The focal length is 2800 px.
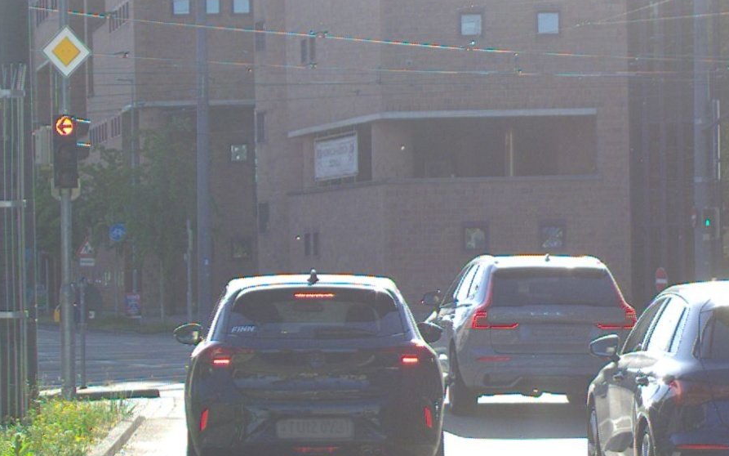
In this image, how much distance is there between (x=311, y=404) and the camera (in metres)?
18.0

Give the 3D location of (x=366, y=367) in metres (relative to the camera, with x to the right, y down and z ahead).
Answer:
(0.02, 0.89, 17.92)

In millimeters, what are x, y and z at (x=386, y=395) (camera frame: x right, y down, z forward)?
(144, 1076, 18049)

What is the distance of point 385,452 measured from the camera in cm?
1809

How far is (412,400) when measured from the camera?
710 inches

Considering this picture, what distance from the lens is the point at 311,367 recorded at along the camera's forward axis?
58.9 ft

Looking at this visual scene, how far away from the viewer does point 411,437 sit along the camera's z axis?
17842 millimetres

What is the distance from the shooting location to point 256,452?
17886 millimetres

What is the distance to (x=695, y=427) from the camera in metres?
15.0

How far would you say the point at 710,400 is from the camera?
14.9 metres

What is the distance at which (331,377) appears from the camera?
17.8 meters
